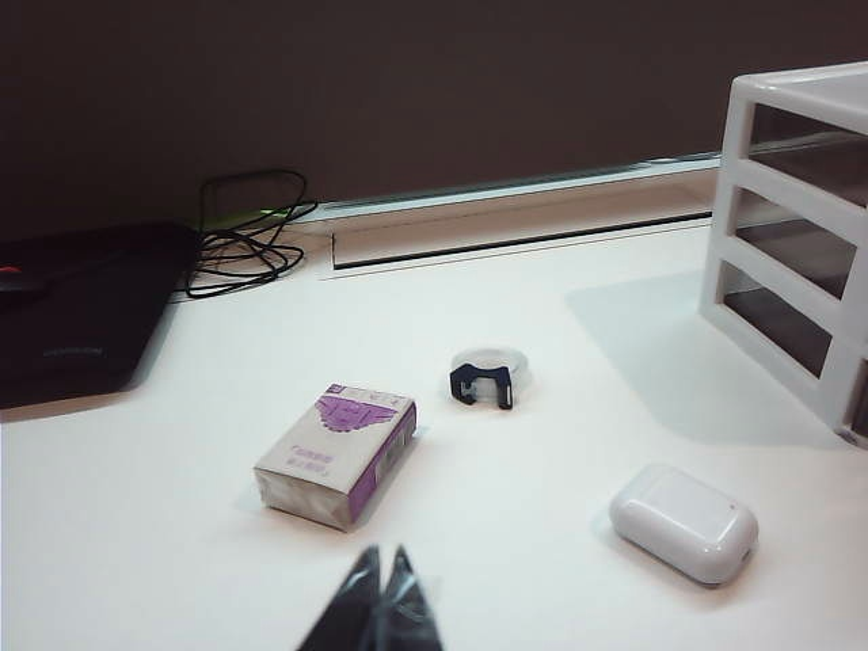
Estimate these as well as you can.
Operator: Would moving the gripper 7 cm in its pointing direction leave it still before the case? Answer in JSON.
Robot: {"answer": true}
Operator: Does the case lie left or right of the jaws? Answer in JSON.
Robot: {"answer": "right"}
